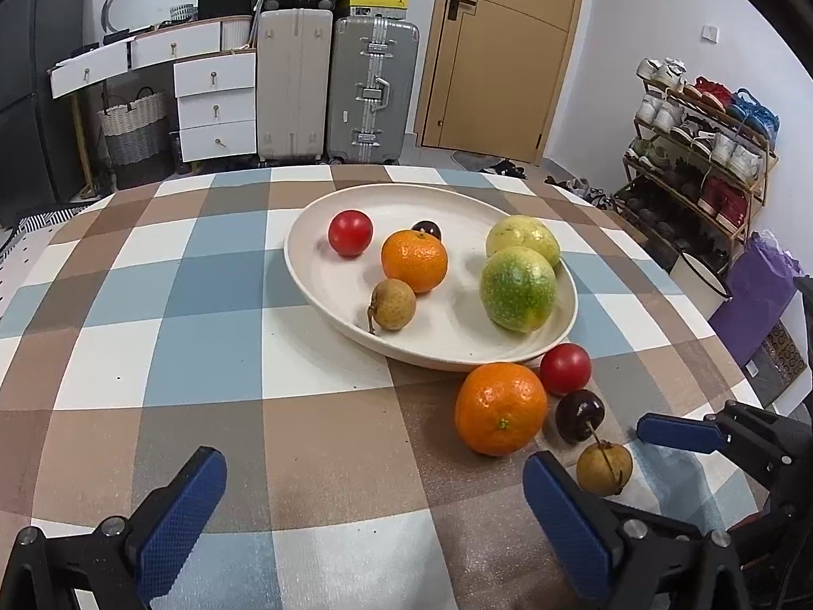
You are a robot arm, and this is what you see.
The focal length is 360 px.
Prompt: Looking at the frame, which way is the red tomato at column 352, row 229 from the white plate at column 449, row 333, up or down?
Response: up

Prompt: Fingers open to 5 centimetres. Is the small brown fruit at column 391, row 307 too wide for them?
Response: no

